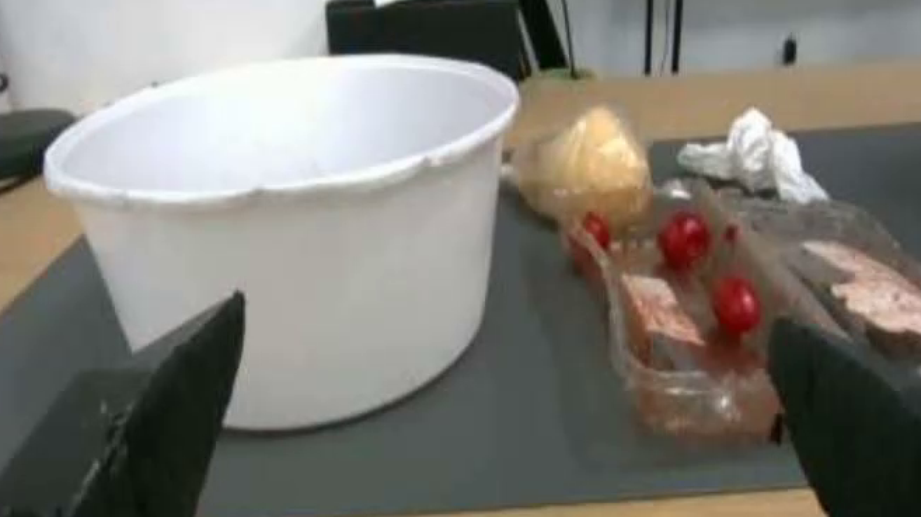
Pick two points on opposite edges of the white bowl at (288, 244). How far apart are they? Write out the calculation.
Actual span ≈ 17.9 cm
Endpoints: (97, 260), (492, 227)
Apparent span = sqrt((492 - 97)^2 + (260 - 227)^2) = 396 px
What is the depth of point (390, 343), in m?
0.312
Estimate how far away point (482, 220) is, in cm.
33.1
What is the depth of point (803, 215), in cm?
41.9
